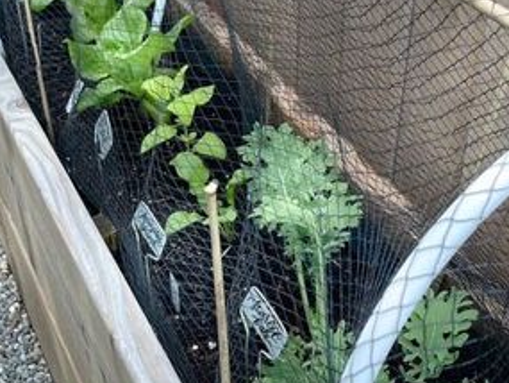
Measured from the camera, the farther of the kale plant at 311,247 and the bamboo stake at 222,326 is the kale plant.
